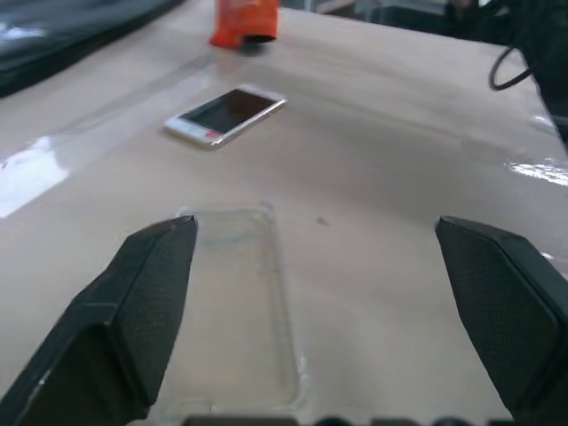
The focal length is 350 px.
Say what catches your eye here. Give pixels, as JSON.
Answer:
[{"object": "clear plastic phone case", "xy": [240, 311]}]

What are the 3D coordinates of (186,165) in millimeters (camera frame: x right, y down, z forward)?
(-69, -35, 250)

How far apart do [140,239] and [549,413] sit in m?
0.084

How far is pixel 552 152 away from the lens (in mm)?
299

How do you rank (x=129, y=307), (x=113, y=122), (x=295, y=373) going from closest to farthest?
1. (x=129, y=307)
2. (x=295, y=373)
3. (x=113, y=122)

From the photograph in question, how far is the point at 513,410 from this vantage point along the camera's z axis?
0.219ft

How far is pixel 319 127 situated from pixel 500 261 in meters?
0.247

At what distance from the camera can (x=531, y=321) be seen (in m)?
0.062

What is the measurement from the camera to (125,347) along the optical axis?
0.060 meters

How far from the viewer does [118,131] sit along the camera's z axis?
27.2 centimetres

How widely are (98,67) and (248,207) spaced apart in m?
0.254

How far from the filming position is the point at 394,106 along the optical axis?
34.2 cm

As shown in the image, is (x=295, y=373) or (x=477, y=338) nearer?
(x=477, y=338)

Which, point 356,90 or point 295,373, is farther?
point 356,90

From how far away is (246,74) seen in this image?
1.234 feet

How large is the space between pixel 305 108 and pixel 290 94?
0.032m

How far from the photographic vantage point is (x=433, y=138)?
300mm

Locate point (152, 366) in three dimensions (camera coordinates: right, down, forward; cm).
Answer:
(-2.6, 3.0, 6.9)
